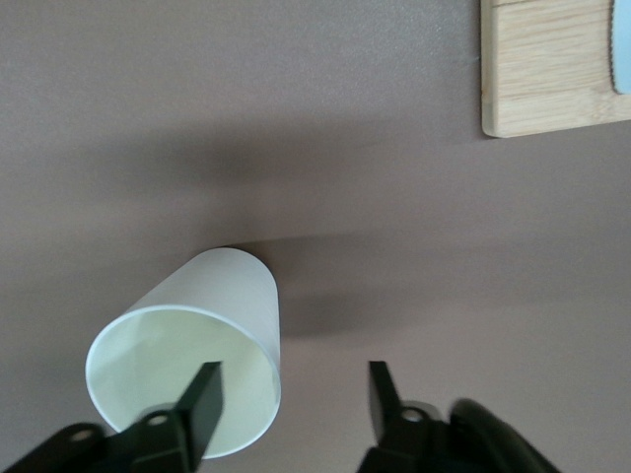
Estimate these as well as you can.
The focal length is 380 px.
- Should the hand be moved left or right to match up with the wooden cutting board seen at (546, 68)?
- Right.
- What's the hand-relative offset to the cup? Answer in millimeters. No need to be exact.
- Left by 27 mm, up by 36 mm and back by 23 mm.
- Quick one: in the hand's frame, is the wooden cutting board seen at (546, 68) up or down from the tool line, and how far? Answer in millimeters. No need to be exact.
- Up by 133 mm.
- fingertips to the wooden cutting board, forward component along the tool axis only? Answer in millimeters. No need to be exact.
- 17 mm.
